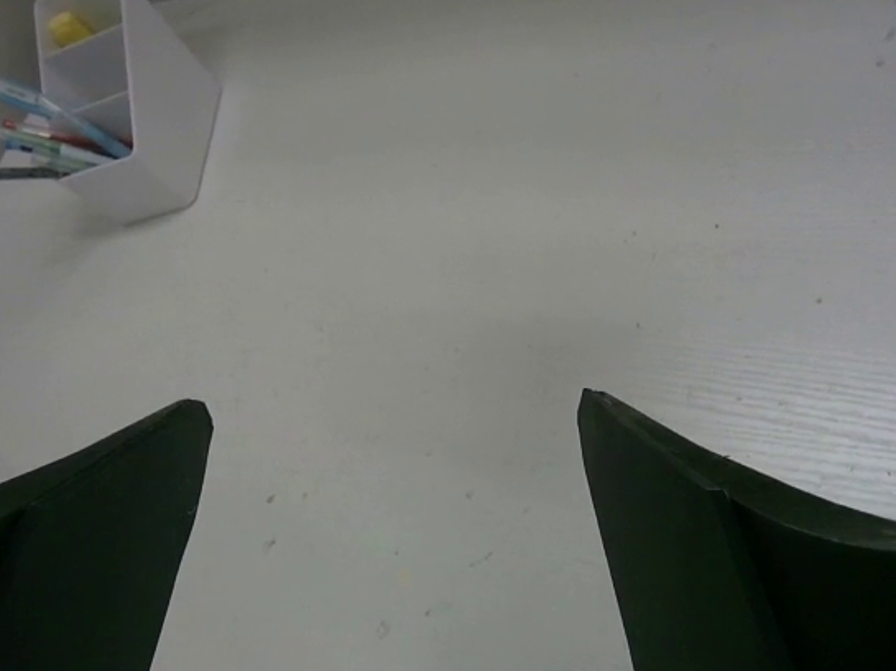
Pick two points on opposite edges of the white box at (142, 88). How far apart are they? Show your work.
Physical size: about 12.8 cm
Opposite edges: (61, 105), (211, 75)
Apparent size = sqrt((211 - 61)^2 + (105 - 75)^2) = 153 px
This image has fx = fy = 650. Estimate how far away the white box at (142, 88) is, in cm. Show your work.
Distance = focal length * physical size / apparent size = 650 * 12.8 / 153 = 54.4 cm
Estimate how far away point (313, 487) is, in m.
0.39
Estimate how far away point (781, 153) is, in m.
0.36
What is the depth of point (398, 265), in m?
0.44
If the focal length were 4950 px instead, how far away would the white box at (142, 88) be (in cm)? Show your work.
Distance = focal length * physical size / apparent size = 4950 * 12.8 / 153 = 414.1 cm
